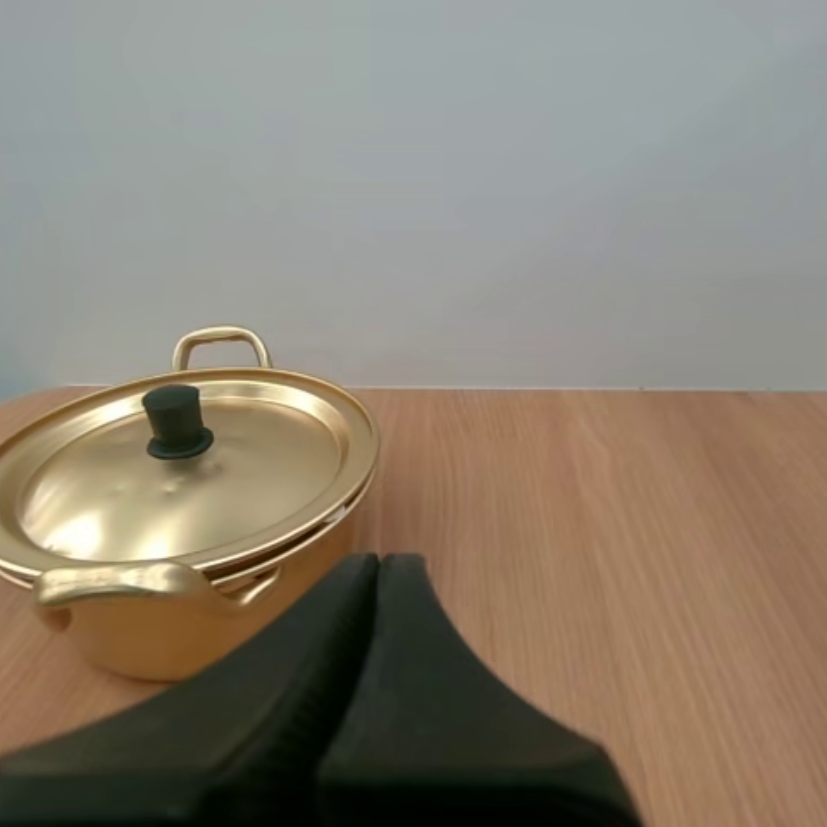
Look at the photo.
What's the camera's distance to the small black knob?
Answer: 28.3cm
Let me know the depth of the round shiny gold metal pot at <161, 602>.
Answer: 22.2cm
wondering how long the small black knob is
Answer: 3.2cm
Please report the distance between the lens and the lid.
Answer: 27.7cm
